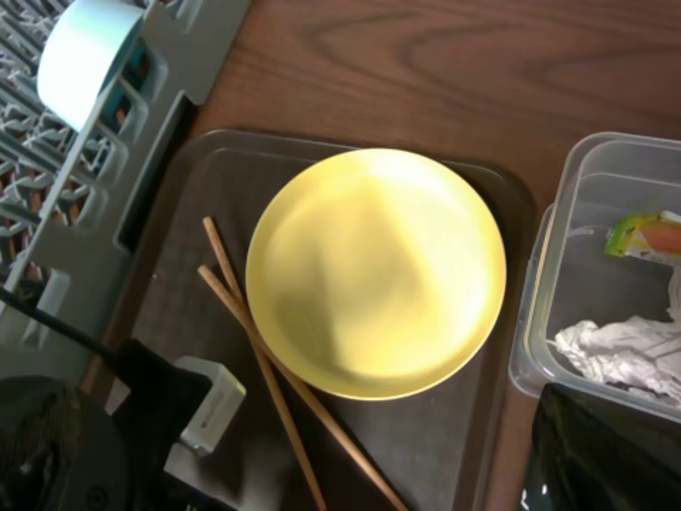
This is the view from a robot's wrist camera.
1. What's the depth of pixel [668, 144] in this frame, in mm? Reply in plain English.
The estimated depth of pixel [668, 144] from the camera is 251 mm.
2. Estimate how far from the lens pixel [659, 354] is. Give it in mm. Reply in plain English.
The estimated depth of pixel [659, 354] from the camera is 287 mm.
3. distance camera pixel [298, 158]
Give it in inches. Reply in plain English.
Along the camera's viewing axis, pixel [298, 158] is 15.4 in out.
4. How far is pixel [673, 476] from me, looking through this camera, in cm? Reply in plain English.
The depth of pixel [673, 476] is 6.5 cm.
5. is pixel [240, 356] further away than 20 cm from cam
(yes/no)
yes
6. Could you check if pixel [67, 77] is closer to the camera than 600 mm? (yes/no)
yes
